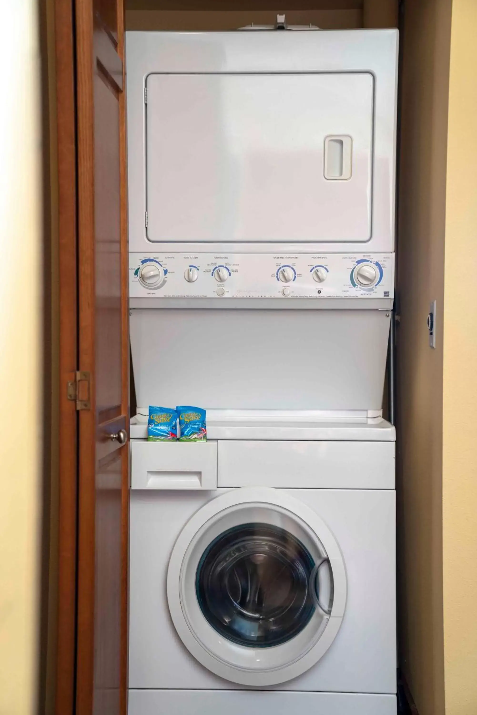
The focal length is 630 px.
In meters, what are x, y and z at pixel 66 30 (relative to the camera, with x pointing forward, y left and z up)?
(1.27, 0.35, 0.66)

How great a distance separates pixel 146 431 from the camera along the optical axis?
1763 millimetres

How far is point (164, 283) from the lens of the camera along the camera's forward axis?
181cm

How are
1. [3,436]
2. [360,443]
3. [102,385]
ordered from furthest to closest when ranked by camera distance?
1. [360,443]
2. [102,385]
3. [3,436]

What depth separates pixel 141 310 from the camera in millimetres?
1867

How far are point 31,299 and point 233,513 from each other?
81cm

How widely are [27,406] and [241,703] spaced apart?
1045mm

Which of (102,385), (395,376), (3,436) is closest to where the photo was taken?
(3,436)

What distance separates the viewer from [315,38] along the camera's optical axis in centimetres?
177

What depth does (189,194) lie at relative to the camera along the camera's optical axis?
1806mm

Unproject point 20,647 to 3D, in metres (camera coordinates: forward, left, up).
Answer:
(1.23, 0.43, -0.57)

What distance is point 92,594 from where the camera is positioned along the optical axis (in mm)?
1323

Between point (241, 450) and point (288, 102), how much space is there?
991mm

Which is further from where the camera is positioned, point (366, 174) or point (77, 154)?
point (366, 174)

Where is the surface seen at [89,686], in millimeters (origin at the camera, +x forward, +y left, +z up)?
(1297, 308, -677)

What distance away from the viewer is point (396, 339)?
2207 millimetres

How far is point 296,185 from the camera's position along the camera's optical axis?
1.79m

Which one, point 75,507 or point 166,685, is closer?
point 75,507

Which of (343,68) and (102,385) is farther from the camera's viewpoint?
(343,68)

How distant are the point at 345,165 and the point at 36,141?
882 mm

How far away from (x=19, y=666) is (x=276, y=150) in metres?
1.43

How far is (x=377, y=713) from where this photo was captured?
1.70 meters

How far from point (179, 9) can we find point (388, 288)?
1461mm
